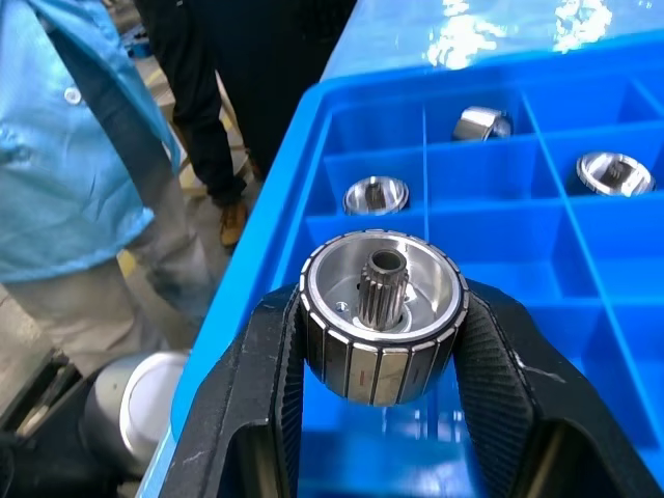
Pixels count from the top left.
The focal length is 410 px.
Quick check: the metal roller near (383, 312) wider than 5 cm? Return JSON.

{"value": false}

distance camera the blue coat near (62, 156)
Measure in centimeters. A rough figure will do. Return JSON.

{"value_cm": 47}

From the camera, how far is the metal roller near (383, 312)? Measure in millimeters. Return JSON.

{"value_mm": 79}

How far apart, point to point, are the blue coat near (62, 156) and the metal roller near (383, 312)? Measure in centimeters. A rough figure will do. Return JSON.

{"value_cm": 51}

